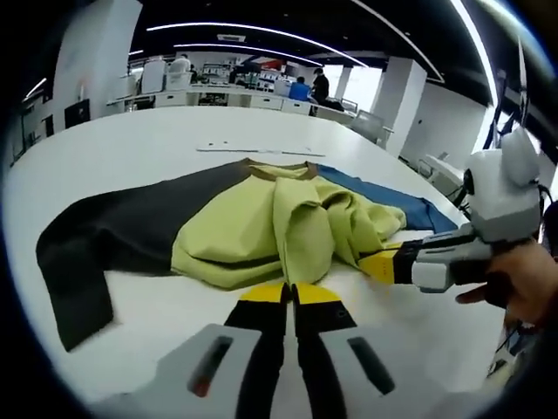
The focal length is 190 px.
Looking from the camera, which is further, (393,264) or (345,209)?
(345,209)

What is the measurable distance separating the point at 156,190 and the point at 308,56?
7775 mm

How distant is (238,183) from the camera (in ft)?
0.805

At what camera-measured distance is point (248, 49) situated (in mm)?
4606

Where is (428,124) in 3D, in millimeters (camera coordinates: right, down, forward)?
(3735, -2150, 3444)

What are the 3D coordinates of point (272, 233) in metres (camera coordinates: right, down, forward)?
(-0.013, 0.023, 0.154)

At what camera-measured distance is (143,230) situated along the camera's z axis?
0.140 m

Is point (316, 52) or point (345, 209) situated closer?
point (345, 209)

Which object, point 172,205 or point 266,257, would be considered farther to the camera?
point 172,205

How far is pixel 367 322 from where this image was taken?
0.123 m

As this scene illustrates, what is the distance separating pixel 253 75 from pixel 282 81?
2.911 m

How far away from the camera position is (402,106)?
10.322 ft

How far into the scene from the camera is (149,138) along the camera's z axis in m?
0.330

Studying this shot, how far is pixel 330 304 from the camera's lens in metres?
0.084

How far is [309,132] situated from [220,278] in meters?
0.578

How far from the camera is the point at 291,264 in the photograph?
13.3 cm

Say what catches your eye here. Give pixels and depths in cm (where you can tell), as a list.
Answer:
- blue sleeve (392, 201): 31.3 cm
- white table (131, 149)
- thin template strip (261, 150): 36.3 cm
- black sleeve (105, 236)
- long-sleeved garment (254, 227)

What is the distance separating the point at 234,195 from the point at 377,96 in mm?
5522
